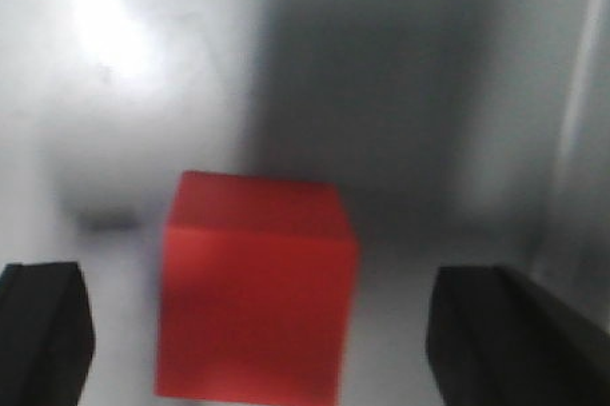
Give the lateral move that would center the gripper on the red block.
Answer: 0.2 cm to the right
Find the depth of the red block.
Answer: 12.0 cm
